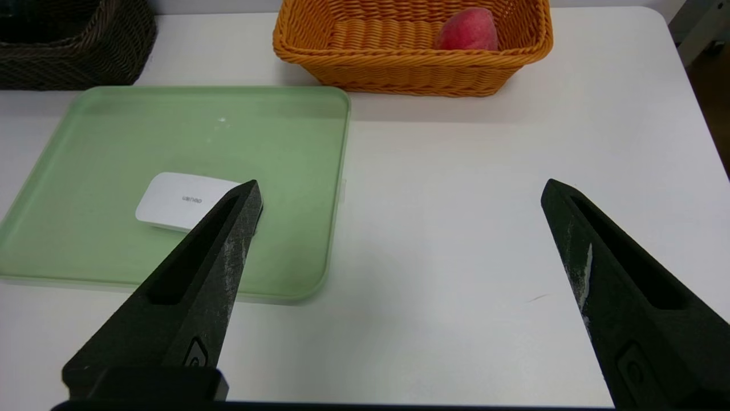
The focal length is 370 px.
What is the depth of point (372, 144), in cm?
43.3
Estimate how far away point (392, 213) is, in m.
0.390
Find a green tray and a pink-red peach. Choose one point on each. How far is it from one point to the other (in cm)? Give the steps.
Green tray: pixel (85, 142), depth ≈ 47.1 cm
Pink-red peach: pixel (466, 30), depth ≈ 39.2 cm
Gap across the image ≈ 47.9 cm
Depth gap = 47.1 - 39.2 = 7.9 cm
Total distance = sqrt(gap across the image^2 + depth gap^2) = sqrt(47.9^2 + 7.9^2) = 48.5 cm
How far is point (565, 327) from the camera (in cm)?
32.6
